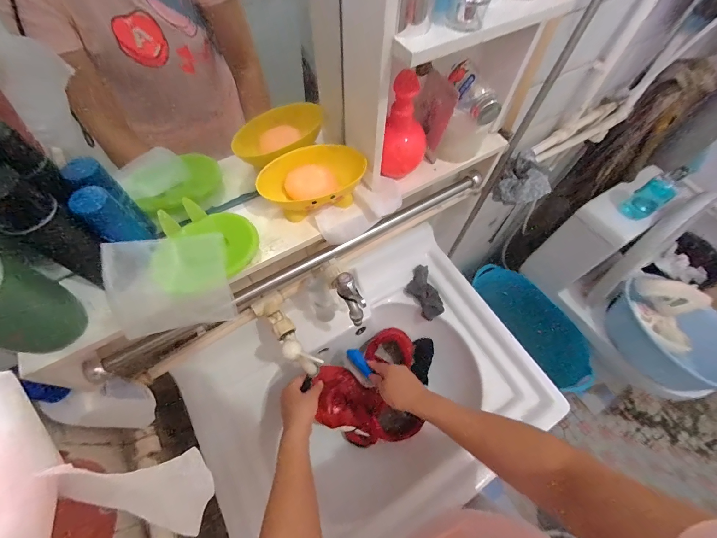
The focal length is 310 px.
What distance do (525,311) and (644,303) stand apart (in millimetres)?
368

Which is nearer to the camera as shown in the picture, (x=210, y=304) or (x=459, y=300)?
(x=210, y=304)

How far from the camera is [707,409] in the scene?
1.508 metres

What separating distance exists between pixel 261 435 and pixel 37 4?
2.540ft

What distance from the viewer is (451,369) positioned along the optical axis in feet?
2.261

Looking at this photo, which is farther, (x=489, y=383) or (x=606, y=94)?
(x=606, y=94)

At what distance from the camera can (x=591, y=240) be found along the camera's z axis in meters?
0.991

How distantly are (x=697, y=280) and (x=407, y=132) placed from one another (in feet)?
5.157

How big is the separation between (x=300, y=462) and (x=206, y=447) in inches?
9.22

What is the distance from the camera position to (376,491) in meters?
0.671

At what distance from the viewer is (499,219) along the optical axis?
1133 millimetres

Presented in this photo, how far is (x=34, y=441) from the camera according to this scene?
0.150 m

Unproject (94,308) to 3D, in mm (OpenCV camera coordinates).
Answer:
(-273, 41, 323)

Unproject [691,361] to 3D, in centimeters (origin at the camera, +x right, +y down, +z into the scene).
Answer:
(112.3, 31.1, 105.4)

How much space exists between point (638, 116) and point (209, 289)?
1.092 m

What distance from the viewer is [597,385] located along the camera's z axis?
4.503 ft

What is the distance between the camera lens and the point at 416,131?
0.371 meters

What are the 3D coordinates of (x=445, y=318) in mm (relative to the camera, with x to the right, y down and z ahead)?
(191, 109, 688)

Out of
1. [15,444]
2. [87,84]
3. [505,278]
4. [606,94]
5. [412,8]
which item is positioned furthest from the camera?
[505,278]

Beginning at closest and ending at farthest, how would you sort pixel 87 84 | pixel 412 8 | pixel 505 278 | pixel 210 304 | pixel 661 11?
pixel 412 8
pixel 210 304
pixel 87 84
pixel 661 11
pixel 505 278

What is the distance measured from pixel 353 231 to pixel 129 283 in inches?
9.35

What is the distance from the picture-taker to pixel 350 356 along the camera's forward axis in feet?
2.098

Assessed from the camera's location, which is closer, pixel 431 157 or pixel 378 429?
pixel 431 157
